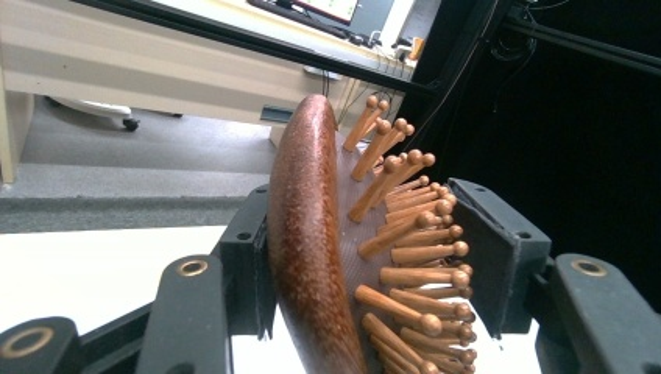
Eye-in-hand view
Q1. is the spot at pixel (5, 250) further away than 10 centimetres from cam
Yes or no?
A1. yes

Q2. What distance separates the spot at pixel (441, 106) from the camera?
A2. 129.5 centimetres

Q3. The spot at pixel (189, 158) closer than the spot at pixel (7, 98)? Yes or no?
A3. no

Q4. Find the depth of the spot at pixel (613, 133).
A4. 102.9 centimetres

